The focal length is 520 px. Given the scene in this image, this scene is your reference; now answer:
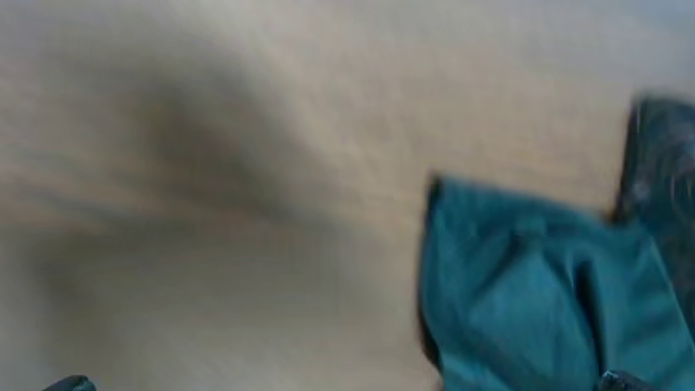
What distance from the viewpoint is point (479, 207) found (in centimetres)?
29.2

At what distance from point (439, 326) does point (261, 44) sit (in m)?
0.172

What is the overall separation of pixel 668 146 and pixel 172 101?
34.4cm

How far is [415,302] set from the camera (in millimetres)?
257

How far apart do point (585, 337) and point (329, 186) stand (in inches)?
6.58

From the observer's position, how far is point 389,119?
0.955ft

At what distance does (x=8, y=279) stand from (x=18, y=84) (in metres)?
0.085

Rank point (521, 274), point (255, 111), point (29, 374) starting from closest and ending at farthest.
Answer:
point (29, 374)
point (255, 111)
point (521, 274)

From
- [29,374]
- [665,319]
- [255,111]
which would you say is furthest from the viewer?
[665,319]

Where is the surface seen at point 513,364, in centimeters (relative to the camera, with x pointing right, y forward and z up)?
(8.5, 26.3, -8.7)

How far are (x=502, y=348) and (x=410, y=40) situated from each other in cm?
18.5

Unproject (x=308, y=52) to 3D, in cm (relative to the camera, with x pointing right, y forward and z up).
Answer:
(-2.1, 28.6, 7.8)

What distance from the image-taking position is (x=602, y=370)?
0.927 ft

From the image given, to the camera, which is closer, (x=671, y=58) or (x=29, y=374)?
(x=29, y=374)

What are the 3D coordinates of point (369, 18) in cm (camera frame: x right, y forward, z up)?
(1.3, 31.2, 10.4)

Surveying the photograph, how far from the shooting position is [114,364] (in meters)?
0.199

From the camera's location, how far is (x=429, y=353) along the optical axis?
250mm

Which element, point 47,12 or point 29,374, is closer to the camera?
point 29,374

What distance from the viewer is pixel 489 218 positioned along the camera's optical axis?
11.49 inches

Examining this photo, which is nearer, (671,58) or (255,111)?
(255,111)

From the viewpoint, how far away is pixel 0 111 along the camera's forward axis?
21.7 cm

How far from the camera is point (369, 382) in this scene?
23.4 cm

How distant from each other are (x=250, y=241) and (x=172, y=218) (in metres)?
0.036
